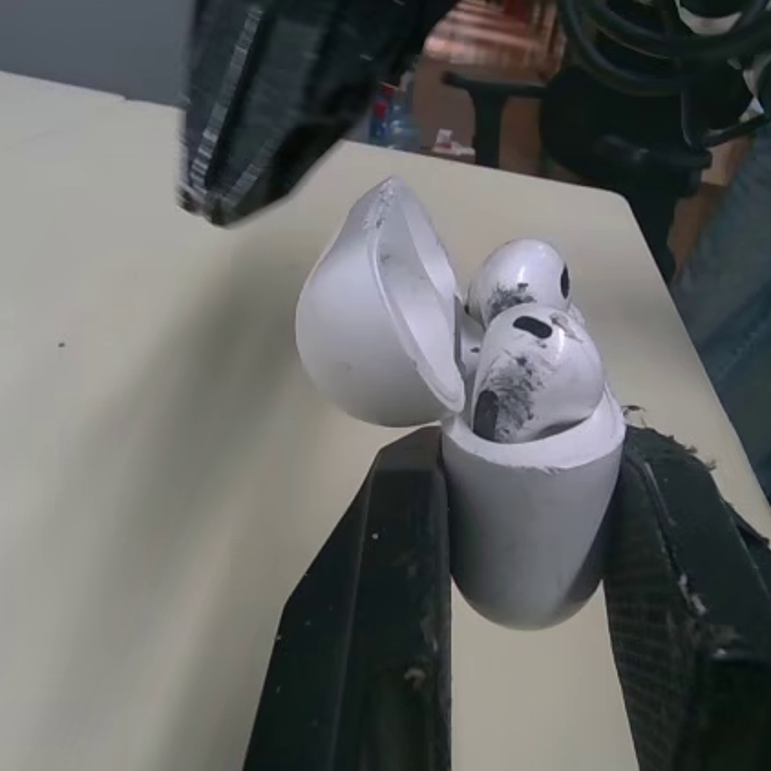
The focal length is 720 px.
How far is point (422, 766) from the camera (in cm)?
6.2
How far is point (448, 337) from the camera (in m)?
0.082
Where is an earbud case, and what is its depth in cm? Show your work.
Pixel: (388, 337)
Edges: (345, 221), (598, 581)
Span in pixels = sqrt((598 - 345)^2 + (581 - 221)^2) = 440 px
True span ≈ 5.0 cm
Distance = focal length * true span / span in pixels = 720 * 5.0 / 440 = 8.2 cm
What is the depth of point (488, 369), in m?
0.074
